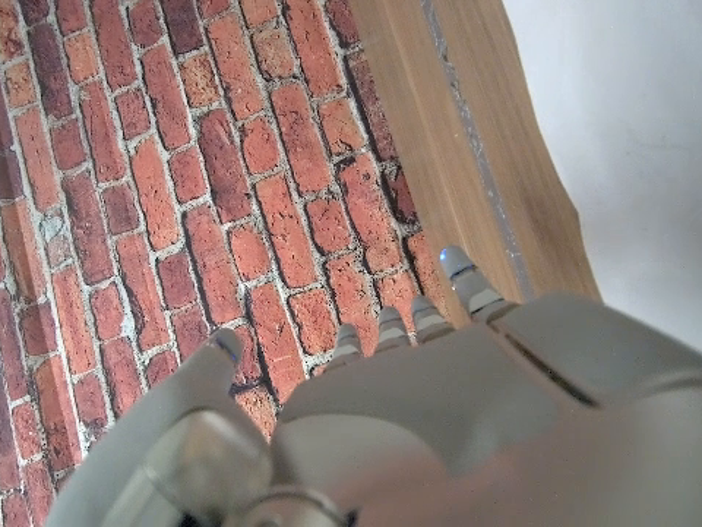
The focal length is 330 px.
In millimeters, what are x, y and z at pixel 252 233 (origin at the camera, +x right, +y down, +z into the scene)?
(-165, -45, 526)

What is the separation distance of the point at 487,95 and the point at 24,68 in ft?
2.725

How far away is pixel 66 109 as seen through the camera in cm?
56.3

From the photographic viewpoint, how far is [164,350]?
0.514 m

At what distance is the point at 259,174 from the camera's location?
536 mm

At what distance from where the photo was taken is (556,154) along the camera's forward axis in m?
0.175

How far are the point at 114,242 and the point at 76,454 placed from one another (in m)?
0.337

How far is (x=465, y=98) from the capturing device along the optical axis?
25.3 centimetres

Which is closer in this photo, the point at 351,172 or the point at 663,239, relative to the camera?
the point at 663,239

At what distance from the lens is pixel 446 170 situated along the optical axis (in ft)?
1.093

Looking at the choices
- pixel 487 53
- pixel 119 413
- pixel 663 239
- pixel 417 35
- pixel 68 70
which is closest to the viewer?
pixel 663 239

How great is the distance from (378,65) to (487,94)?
0.303 m

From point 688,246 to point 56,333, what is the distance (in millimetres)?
762

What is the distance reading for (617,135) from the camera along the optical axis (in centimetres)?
13.9

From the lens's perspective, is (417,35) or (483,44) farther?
(417,35)

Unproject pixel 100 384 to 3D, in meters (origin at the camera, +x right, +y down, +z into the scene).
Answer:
(-0.428, 0.189, 0.512)

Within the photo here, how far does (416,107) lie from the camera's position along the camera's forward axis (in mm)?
366

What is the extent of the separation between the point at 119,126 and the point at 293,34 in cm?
34.3

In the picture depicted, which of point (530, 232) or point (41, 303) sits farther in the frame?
point (41, 303)

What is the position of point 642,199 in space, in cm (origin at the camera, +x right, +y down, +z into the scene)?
(11.1, -2.2, 13.7)

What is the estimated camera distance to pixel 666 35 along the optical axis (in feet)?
0.368

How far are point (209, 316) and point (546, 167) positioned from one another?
19.27 inches

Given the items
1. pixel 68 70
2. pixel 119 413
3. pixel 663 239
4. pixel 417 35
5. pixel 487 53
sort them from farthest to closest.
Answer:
1. pixel 68 70
2. pixel 119 413
3. pixel 417 35
4. pixel 487 53
5. pixel 663 239
